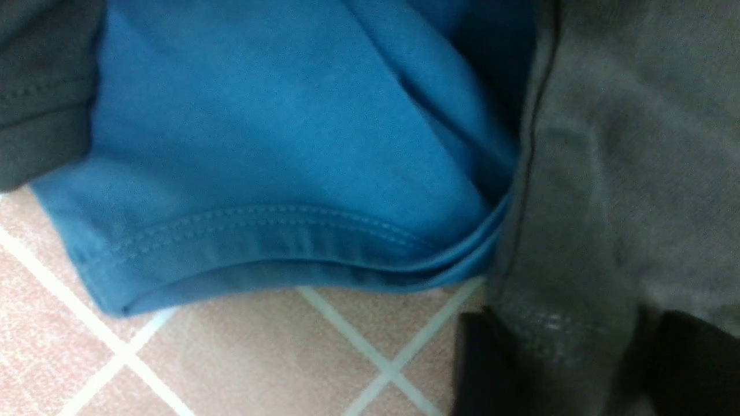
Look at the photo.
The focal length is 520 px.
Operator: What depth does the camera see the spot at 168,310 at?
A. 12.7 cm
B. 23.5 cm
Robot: A. 12.7 cm
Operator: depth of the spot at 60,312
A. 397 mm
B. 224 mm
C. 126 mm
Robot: C. 126 mm
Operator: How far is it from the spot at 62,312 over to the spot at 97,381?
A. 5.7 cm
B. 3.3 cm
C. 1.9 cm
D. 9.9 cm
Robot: C. 1.9 cm
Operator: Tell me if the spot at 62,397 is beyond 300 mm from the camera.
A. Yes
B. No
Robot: B. No
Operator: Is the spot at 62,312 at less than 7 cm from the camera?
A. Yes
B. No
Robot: B. No
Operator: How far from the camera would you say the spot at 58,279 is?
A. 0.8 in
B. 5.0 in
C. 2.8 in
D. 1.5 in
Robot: B. 5.0 in
